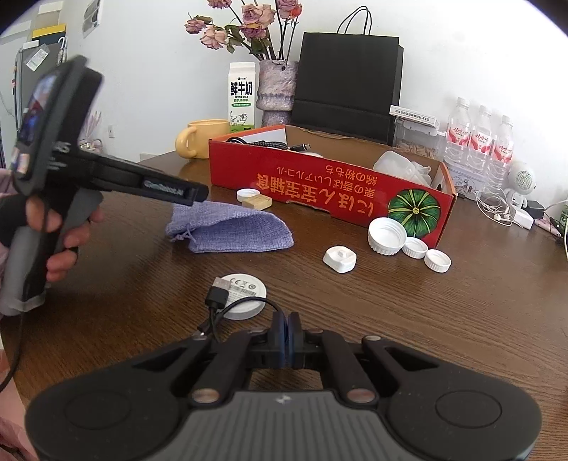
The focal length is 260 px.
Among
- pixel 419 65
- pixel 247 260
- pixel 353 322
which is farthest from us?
pixel 419 65

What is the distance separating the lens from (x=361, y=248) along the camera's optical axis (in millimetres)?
266

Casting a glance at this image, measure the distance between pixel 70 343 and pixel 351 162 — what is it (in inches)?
20.23

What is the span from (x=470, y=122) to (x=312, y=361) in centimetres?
67.6

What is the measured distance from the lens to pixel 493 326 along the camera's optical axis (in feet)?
0.580

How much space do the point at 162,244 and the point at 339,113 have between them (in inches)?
20.48

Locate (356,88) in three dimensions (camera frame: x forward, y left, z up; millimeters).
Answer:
(506, -166, 389)

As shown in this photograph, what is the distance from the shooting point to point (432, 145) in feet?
1.601

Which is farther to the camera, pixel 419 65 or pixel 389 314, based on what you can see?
pixel 419 65

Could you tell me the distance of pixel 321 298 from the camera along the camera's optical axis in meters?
0.202

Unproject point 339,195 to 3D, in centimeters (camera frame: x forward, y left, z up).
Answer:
(29.4, -6.3, 7.0)

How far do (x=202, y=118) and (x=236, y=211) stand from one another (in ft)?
2.829

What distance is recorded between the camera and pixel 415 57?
1.534 ft

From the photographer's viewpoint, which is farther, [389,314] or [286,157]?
[286,157]

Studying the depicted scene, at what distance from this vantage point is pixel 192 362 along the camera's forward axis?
7.0 cm

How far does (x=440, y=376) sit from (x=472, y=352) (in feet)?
0.493

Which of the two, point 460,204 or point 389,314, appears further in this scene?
point 460,204

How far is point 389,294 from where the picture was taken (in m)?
0.209

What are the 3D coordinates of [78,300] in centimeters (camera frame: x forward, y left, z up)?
(17.2, 17.6, -3.8)

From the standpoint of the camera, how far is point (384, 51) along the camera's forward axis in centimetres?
42.4

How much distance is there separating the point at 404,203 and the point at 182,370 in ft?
0.871

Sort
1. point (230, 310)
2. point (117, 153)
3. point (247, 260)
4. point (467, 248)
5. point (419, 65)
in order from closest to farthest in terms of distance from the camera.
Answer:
point (230, 310)
point (247, 260)
point (467, 248)
point (419, 65)
point (117, 153)

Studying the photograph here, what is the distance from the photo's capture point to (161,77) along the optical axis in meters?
0.890
